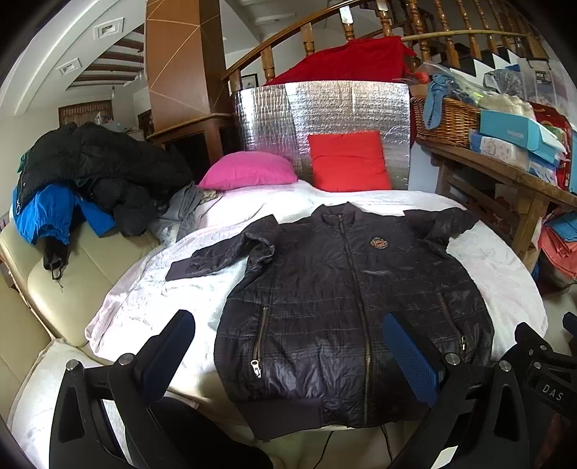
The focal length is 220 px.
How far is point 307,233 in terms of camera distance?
63.6cm

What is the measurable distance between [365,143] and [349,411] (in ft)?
3.92

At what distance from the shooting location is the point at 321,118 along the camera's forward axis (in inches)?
42.97

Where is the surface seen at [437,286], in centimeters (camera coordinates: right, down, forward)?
(30.7, 7.9, 37.2)

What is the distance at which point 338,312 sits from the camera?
1.169 ft

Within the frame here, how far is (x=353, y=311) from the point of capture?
35.4cm

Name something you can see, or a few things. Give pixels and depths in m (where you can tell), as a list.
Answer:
- pink pillow (249, 170): 0.831 m
- red cushion (348, 161): 1.054 m
- cream sofa (61, 289)
- silver foil panel (325, 108): 1.056 m

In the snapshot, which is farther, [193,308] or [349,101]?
[349,101]

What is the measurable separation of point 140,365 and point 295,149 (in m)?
1.31

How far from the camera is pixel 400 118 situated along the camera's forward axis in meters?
0.99

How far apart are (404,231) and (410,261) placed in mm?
136

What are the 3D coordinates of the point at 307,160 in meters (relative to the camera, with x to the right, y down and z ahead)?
(0.115, -0.516, 1.228)

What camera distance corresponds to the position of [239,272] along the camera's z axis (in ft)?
1.73

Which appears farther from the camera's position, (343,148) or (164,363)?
(343,148)

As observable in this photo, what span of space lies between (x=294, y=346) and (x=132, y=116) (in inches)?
234.30

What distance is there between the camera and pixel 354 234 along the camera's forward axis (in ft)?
1.94

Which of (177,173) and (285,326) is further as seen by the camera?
(177,173)

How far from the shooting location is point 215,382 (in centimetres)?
31.9
